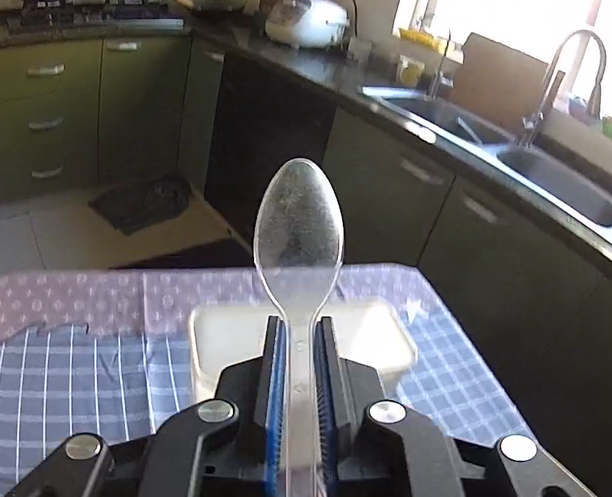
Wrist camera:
lens-to-spot at <19, 303> distance - 0.40m
the spot at <358, 72> camera distance - 1.38m
the spot at <327, 452> depth - 0.08m
depth at the spot at <490, 121> - 1.26m
the spot at <124, 134> camera depth - 1.68m
the spot at <411, 233> distance to camera - 1.04m
